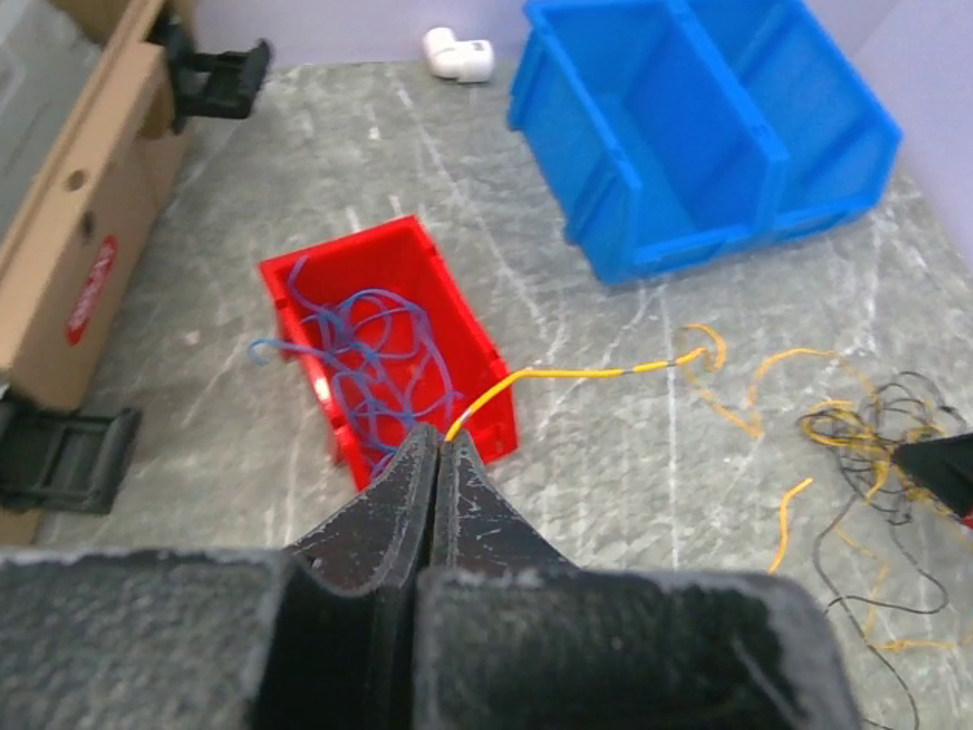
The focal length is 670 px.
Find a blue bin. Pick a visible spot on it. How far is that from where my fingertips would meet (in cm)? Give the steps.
Where the fingertips would meet: at (445, 441), depth ≈ 14.9 cm
Blue bin: at (713, 135), depth ≈ 59.7 cm
Forward = object depth - fingertip depth = 59.7 - 14.9 = 44.8 cm
Right of the fingertips ≈ 22.2 cm
Down from the fingertips ≈ -22.2 cm
Straight-line distance = √(forward² + right² + down²) = √(44.8² + 22.2² + (-22.2)²) = 54.7 cm
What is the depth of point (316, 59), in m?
0.629
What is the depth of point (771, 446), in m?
0.563
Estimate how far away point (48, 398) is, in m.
0.388
